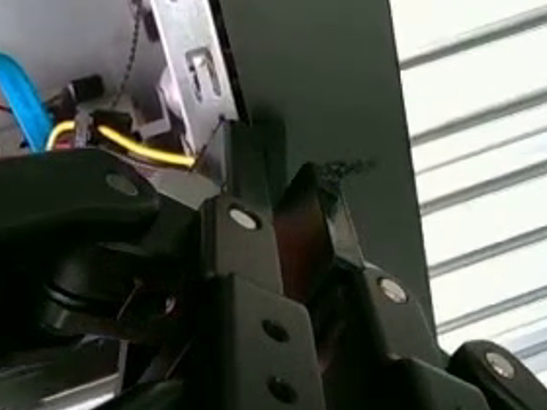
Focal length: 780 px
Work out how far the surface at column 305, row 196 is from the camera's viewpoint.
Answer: I'd say 0.154 meters.
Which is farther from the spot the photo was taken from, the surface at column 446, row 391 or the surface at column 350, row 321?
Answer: I think the surface at column 350, row 321.
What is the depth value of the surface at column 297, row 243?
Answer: The depth is 0.147 meters.
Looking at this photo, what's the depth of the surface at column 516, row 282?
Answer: The surface at column 516, row 282 sits about 0.440 meters away.
